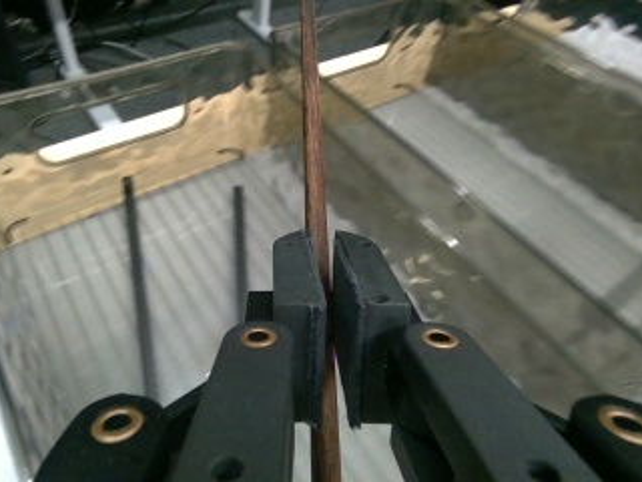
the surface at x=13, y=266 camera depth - 21.4 centimeters
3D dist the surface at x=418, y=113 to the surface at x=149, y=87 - 21.5 centimeters
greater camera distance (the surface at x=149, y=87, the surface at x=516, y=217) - the surface at x=516, y=217
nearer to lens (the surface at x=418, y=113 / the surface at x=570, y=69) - the surface at x=570, y=69
